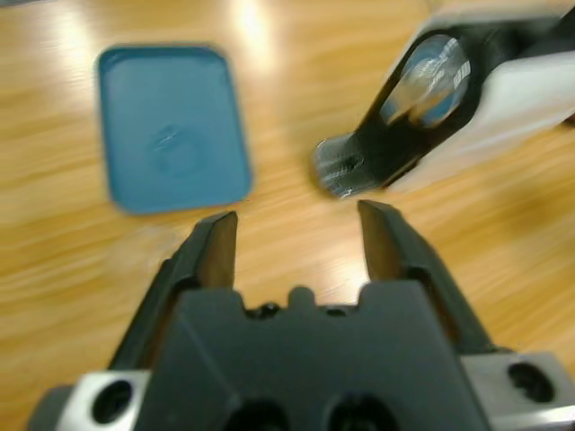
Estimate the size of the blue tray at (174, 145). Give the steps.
True span ≈ 16.6 cm
Opposite edges: (102, 133), (238, 117)
Apparent span = √((238 − 102)² + (133 − 117)²) = 137 px
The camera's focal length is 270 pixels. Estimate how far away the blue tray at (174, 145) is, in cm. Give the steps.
Depth = focal length × true span / apparent span = 270 × 16.6 / 137 = 32.7 cm
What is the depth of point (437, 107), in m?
0.223
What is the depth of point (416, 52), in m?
0.226
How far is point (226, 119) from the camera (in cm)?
36.0
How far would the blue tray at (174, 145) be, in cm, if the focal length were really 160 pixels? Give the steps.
Depth = focal length × true span / apparent span = 160 × 16.6 / 137 = 19.4 cm
